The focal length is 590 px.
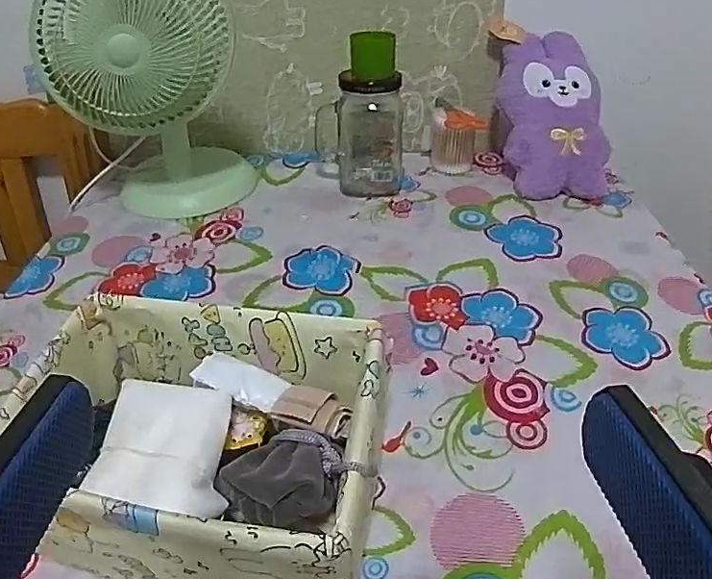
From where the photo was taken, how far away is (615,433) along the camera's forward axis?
9.9cm

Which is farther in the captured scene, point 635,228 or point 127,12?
point 635,228

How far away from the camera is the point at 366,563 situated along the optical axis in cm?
32.0

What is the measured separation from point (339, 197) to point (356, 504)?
1.593 ft

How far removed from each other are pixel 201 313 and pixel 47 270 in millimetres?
310

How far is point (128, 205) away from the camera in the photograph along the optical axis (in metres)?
0.676

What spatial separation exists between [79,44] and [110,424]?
1.249ft

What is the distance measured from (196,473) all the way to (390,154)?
0.472 m

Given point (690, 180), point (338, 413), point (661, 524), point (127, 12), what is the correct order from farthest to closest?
1. point (690, 180)
2. point (127, 12)
3. point (338, 413)
4. point (661, 524)

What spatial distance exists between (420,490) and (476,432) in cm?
6.4

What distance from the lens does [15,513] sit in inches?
3.07

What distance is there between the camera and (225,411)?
314 millimetres

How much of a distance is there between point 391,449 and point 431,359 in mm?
96

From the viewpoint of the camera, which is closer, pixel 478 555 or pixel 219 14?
pixel 478 555

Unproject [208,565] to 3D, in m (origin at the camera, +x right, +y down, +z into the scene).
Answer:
(-0.067, 0.132, 0.254)

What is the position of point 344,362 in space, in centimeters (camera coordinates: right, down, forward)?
(-0.7, 4.4, 35.9)

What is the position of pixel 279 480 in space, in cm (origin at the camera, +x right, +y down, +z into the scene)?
(-3.6, 9.1, 27.0)

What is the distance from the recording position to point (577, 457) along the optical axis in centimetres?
37.6

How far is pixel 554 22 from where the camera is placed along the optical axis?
69.9 cm

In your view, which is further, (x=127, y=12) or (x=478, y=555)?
(x=127, y=12)

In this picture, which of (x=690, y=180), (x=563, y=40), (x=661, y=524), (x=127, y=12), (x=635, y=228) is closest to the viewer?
(x=661, y=524)

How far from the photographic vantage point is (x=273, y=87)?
29.70 inches

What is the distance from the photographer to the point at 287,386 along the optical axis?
0.331 metres
